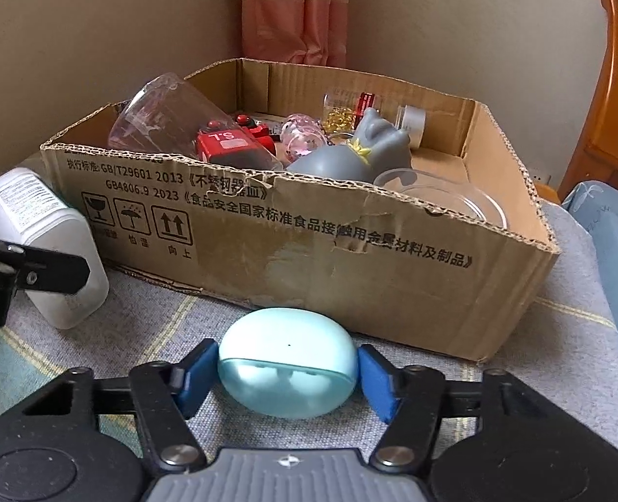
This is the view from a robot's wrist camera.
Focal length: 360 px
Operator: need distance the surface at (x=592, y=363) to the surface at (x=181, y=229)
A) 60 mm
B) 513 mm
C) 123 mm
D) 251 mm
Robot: D) 251 mm
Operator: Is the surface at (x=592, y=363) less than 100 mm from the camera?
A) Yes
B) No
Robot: B) No
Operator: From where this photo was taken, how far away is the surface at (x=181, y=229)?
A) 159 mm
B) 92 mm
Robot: A) 159 mm
